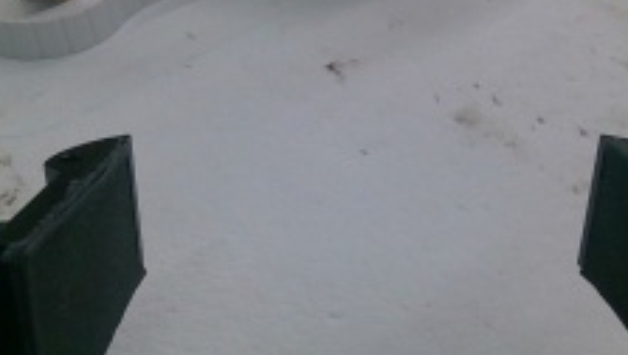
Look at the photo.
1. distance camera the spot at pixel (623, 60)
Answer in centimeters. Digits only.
23.7
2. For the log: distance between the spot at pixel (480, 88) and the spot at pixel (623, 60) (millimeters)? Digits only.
63
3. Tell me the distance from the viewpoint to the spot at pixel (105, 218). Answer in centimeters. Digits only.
9.2
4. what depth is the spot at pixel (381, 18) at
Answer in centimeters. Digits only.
25.2
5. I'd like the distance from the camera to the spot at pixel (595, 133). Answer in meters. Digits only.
0.207
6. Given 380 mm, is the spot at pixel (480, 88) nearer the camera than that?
Yep.
